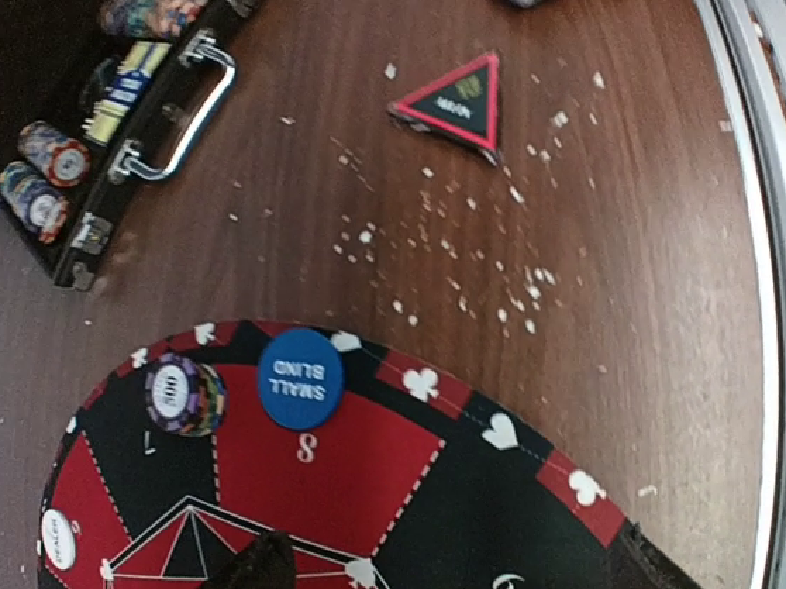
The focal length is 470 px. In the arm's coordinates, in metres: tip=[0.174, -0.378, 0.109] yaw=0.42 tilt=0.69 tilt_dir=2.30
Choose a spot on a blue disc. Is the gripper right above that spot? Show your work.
Blue disc: pixel (299, 368)
Where the gripper would land: (512, 494)
Gap right in the picture ≈ -0.099 m
Gap up in the picture ≈ 0.055 m
Picture right, in the arm's axes = (cos(yaw), sin(yaw)) = (cos(0.42), sin(0.42)) = (0.913, 0.408)
Picture up, in the arm's axes = (-sin(yaw), cos(yaw)) = (-0.408, 0.913)
Move = gap right · picture right + gap up · picture up = -0.099 · (0.913, 0.408) + 0.055 · (-0.408, 0.913) = (-0.113, 0.010) m
Goal = tip + move = (0.174, -0.378) + (-0.113, 0.010) = (0.061, -0.368) m
Distance to move = √((-0.113)² + 0.010²) = 0.113 m
Lined up (within 0.02 m)? 0.113 ≥ 0.02, so no
